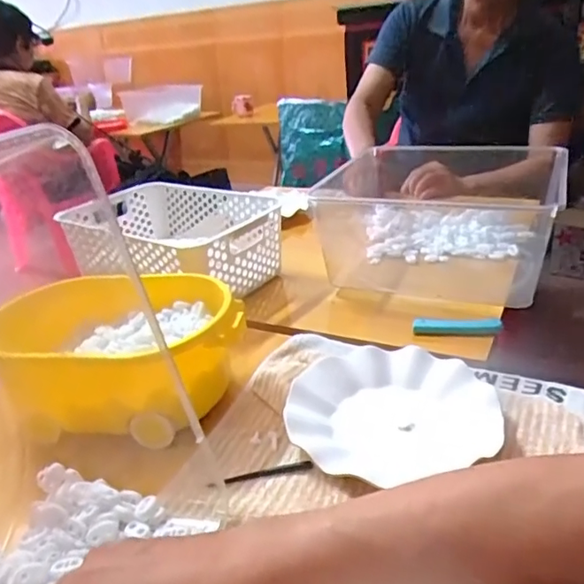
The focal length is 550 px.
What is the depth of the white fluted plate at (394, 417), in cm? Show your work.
Edges: (283, 417), (504, 418)
Physical span ≈ 20.1 cm
Span in the image = √((504 − 283)² + (418 − 417)²) = 221 px
Distance = focal length × physical span / span in the image = 550 × 20.1 / 221 = 50.0 cm
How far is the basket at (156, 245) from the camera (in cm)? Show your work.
Edges: (55, 221), (281, 245)
Physical span ≈ 34.0 cm
Span in the image = √((281 − 55)² + (245 − 221)²) = 227 px
Distance = focal length × physical span / span in the image = 550 × 34.0 / 227 = 82.4 cm
